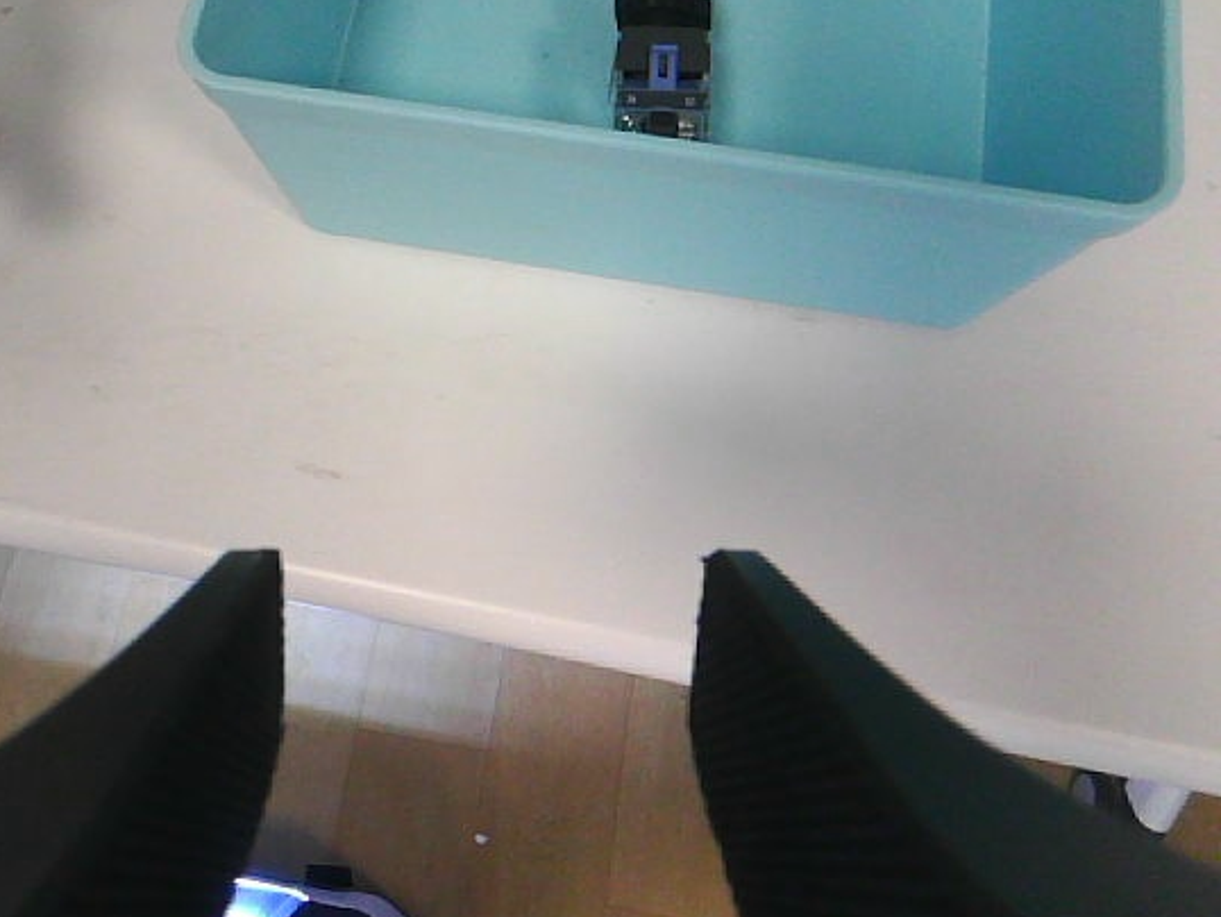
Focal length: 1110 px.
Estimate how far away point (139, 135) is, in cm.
38.5
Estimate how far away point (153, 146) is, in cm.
38.4
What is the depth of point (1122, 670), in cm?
32.9
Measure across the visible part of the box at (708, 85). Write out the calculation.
True size ≈ 23.2 cm
Opposite edges: (203, 85), (1176, 85)
Apparent size = 1176 − 203 = 973 px
